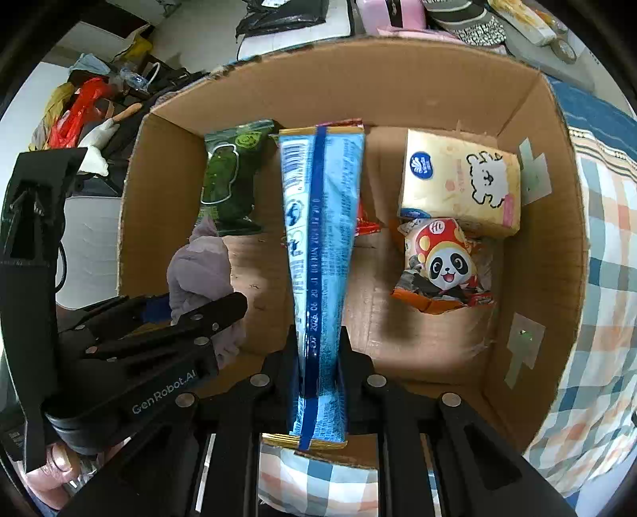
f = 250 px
### Along the optical axis, what's the offset from pixel (498, 290) to pixel (171, 83)? Roughly is fine.
84 cm

### Along the viewing direction, how far away is pixel (328, 232)? Roughly is fine.
10 cm

### Tell me which of pixel (345, 187) and pixel (292, 472) sits nearer to the lens.
pixel (345, 187)

### how far away is pixel (342, 480) from the camera in this shot
Roughly is fine.
22 cm

### What distance separates pixel (255, 220) from the camera? Roughly is fine.
25 cm

### What is the Euclidean distance between pixel (255, 220) and pixel (171, 83)? Roughly is fine.
164 cm

